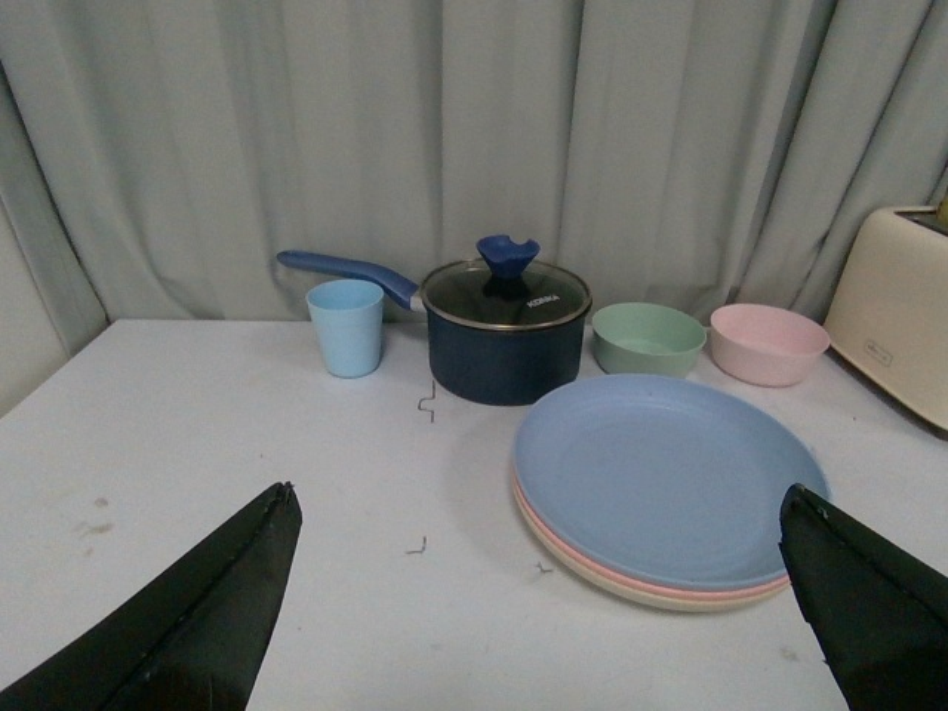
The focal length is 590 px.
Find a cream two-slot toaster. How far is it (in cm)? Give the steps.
Location: (886, 319)
Opposite edges: (886, 209), (886, 390)
Size in pixels = 390 − 209 = 181 px
True size ≈ 18.7 cm
Distance from the camera = focal length × true size / size in pixels = 590 × 18.7 / 181 = 61.0 cm
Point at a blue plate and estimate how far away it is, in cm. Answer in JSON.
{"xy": [659, 474], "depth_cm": 47.3}
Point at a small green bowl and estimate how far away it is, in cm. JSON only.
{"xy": [653, 339], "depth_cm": 66.7}
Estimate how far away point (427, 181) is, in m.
0.61
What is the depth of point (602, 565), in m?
0.37
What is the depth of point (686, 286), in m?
0.69
